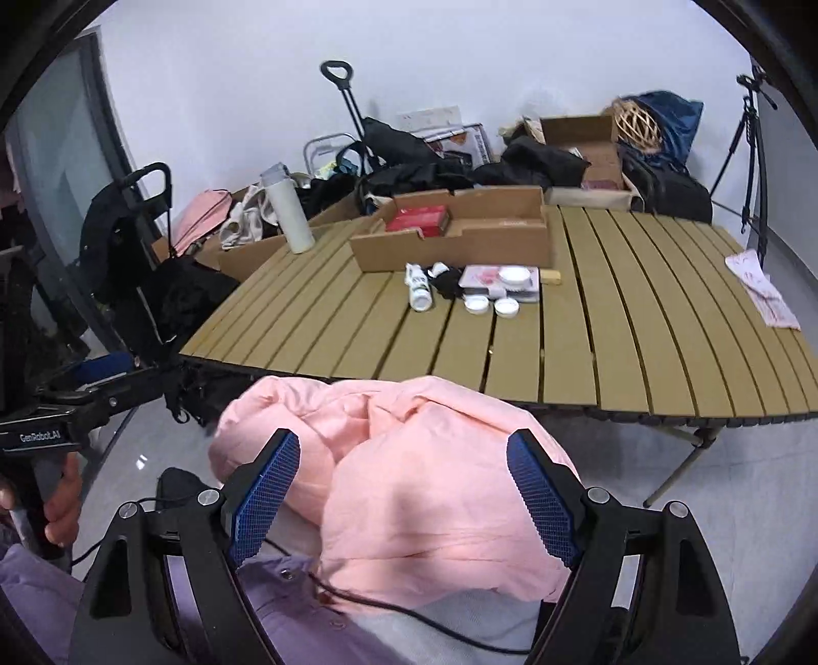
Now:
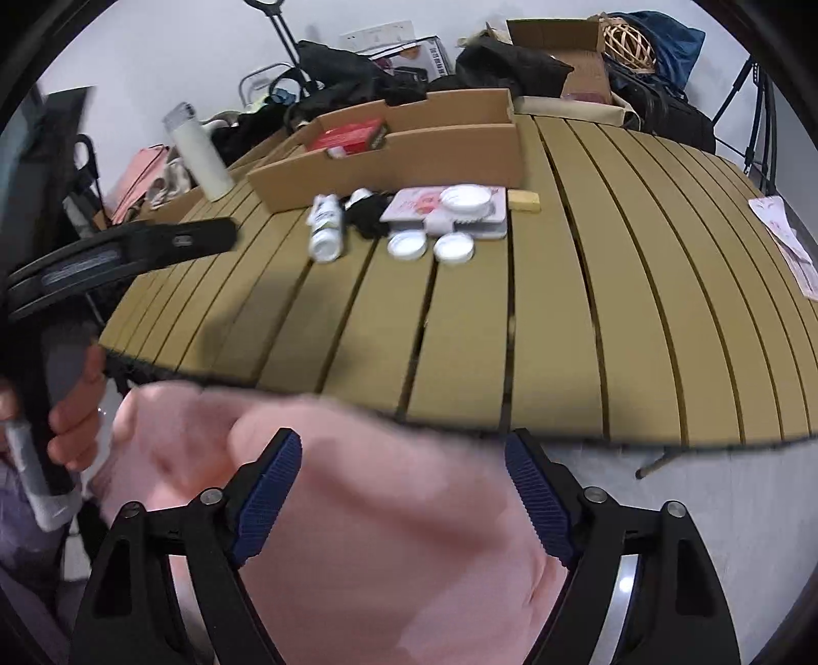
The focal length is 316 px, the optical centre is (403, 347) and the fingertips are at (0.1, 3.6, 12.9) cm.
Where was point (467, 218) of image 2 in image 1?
[515, 288]
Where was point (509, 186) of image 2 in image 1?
[541, 266]
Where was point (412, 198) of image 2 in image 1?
[478, 273]
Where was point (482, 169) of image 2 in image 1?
[523, 254]
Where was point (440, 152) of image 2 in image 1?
[496, 242]
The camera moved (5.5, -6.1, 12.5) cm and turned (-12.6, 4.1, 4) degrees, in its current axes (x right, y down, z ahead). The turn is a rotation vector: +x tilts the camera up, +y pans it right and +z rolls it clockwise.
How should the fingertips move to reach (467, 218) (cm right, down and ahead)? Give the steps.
In image 1: (515, 288)
Lens distortion: too large to triangulate
Depth ≈ 22.5 cm
Right of the camera ≈ 4.9 cm
Down from the camera ≈ -9.9 cm
Offset = (right, down, depth) − fingertips = (4.9, -9.9, 22.5) − (0.1, 3.6, 12.9) = (4.8, -13.5, 9.6) cm
Between the fingers? no
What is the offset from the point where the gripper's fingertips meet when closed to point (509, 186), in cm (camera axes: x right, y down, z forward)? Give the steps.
In image 1: (541, 266)
Lens distortion: too large to triangulate
Depth ≈ 26.8 cm
Right of the camera ≈ 10.4 cm
Down from the camera ≈ -15.8 cm
Offset = (right, down, depth) − fingertips = (10.4, -15.8, 26.8) − (0.1, 3.6, 12.9) = (10.3, -19.4, 13.9) cm
Between the fingers? no
